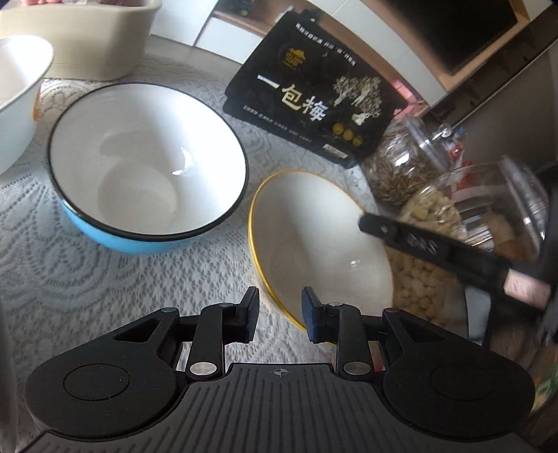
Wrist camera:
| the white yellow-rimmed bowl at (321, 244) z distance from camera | 22.1cm |
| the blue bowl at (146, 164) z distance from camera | 21.5cm |
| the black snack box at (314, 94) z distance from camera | 31.9cm |
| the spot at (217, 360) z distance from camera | 6.4cm |
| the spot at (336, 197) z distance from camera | 22.0cm |
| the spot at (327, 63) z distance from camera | 28.6cm |
